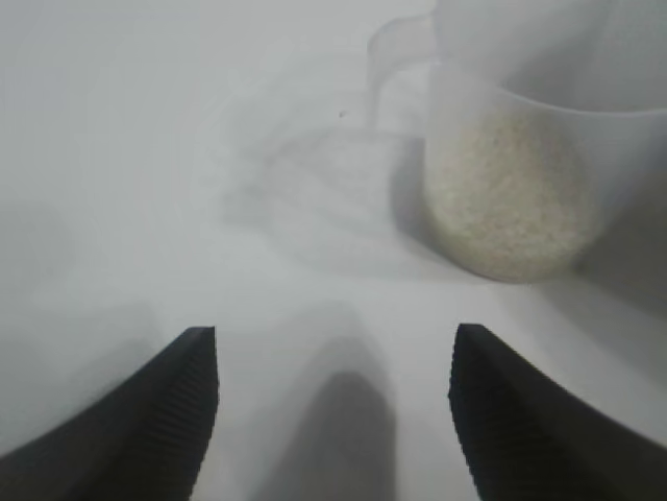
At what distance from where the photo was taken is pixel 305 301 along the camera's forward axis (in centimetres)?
18.5

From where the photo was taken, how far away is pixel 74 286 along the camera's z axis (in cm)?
19.4

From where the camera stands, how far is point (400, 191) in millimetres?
211

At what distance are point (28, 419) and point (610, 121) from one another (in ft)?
0.595

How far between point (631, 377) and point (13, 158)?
0.828 feet

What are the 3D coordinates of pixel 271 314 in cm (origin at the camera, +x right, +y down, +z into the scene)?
(-2.3, 2.6, 18.3)

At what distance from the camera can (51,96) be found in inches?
10.24

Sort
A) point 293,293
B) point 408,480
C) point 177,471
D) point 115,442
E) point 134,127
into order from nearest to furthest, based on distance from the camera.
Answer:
point 115,442
point 177,471
point 408,480
point 293,293
point 134,127

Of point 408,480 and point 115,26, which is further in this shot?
point 115,26

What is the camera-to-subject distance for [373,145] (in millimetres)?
227

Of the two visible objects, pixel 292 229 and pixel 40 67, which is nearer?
pixel 292 229

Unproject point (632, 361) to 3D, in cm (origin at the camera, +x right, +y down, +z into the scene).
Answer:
(8.9, 3.8, 16.5)

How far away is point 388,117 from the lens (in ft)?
0.778

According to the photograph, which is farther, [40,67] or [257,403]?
[40,67]

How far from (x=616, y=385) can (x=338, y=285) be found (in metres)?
0.091

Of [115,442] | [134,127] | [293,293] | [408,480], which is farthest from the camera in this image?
[134,127]

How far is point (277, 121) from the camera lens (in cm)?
24.1

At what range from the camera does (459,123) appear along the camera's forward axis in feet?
0.474

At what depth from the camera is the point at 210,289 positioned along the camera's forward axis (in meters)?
0.190

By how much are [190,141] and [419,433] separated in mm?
155

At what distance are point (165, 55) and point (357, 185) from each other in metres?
0.133

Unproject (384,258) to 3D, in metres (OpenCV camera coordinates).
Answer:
(0.016, 0.008, 0.193)

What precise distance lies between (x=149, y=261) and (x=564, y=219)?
0.465 feet
